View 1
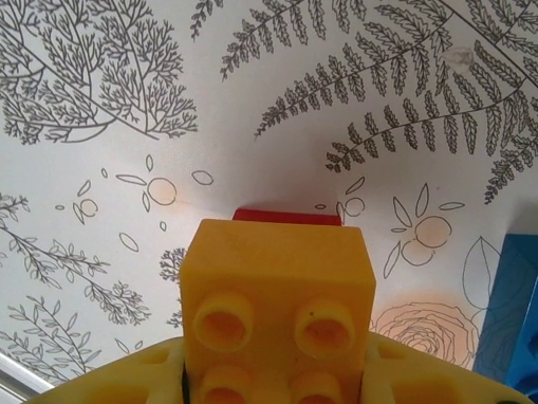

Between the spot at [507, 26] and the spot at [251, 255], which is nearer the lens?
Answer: The spot at [251, 255].
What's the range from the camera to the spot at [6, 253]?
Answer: About 141 mm.
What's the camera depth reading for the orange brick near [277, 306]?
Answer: About 68 mm.
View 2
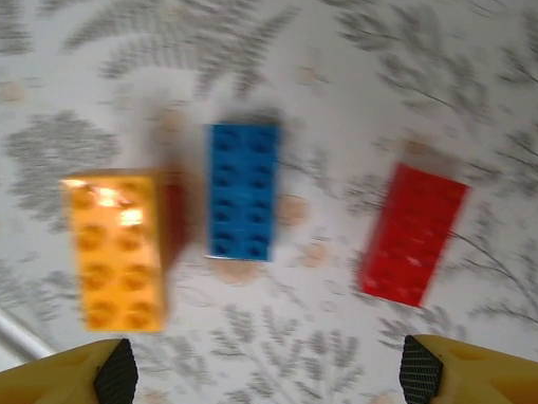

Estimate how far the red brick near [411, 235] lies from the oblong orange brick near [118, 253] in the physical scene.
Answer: About 128 mm.
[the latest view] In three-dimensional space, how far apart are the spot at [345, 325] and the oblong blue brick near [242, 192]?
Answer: About 97 mm.
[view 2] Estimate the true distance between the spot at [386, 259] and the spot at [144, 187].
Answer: About 115 mm.
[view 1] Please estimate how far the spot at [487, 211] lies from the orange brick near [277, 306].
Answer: About 80 mm.
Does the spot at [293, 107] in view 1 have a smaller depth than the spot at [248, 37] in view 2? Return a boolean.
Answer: True
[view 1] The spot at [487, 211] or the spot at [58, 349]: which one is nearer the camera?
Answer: The spot at [487, 211].
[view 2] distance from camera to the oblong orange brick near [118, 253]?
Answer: About 155 mm.
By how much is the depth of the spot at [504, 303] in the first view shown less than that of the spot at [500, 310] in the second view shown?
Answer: 102 mm.
